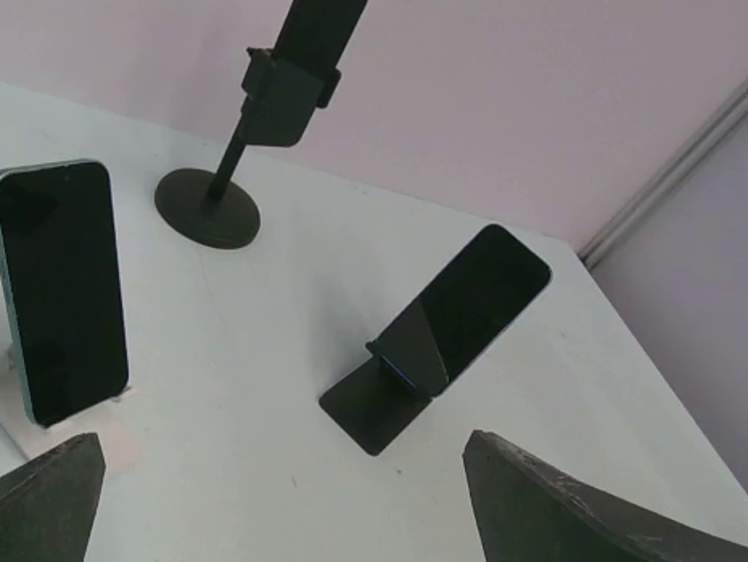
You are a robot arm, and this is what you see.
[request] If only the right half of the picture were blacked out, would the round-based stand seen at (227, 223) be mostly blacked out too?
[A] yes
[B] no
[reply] B
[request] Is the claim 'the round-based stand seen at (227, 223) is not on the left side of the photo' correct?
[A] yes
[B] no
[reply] B
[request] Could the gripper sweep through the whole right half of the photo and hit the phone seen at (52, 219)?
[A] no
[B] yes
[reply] A
